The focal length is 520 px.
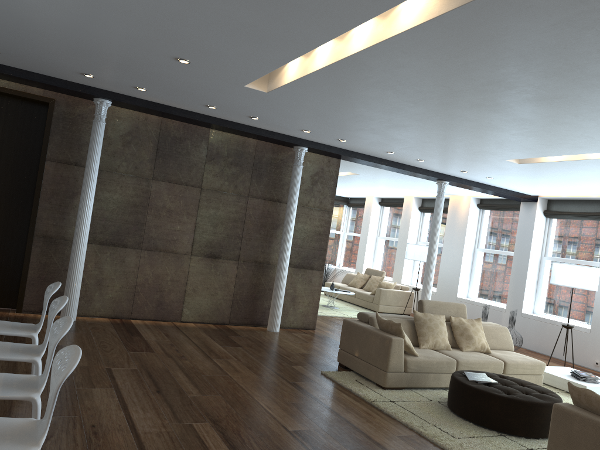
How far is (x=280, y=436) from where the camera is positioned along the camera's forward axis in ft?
13.0

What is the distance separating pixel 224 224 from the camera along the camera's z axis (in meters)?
7.89

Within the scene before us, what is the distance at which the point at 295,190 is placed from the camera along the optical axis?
26.4 ft

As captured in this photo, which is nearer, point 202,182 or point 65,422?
point 65,422

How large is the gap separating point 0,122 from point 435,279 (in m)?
10.1

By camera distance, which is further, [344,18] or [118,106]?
[118,106]

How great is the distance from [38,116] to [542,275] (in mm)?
9357

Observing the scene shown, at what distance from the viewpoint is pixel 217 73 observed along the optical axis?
16.9 ft

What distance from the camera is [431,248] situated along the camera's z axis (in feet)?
30.8

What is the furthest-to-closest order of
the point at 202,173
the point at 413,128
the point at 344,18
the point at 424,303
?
the point at 202,173
the point at 424,303
the point at 413,128
the point at 344,18

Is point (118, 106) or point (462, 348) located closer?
point (462, 348)

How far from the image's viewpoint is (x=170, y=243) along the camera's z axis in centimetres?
753

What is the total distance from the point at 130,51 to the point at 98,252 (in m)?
3.21

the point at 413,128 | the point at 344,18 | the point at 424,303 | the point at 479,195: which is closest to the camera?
the point at 344,18

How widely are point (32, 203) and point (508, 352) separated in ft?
21.9

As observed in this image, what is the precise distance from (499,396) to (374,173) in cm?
628

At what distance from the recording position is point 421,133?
253 inches

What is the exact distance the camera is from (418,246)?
11.6m

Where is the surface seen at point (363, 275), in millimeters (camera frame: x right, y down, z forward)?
(1686, 1328, 13779)

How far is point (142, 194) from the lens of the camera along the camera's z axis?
7.31 metres

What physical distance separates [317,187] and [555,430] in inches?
215

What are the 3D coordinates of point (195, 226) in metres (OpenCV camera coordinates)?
(-1.54, 0.02, 7.69)

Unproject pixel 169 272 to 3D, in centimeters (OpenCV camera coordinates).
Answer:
(-190, 68, 754)
